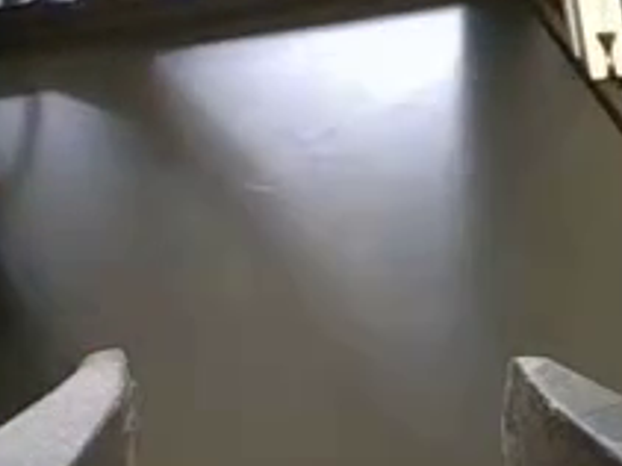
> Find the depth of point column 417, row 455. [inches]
12.4
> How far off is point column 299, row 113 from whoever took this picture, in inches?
17.6
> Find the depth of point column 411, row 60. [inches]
18.7
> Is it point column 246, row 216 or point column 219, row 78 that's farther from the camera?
point column 219, row 78
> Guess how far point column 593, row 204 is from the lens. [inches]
15.7
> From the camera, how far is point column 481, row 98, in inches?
17.8
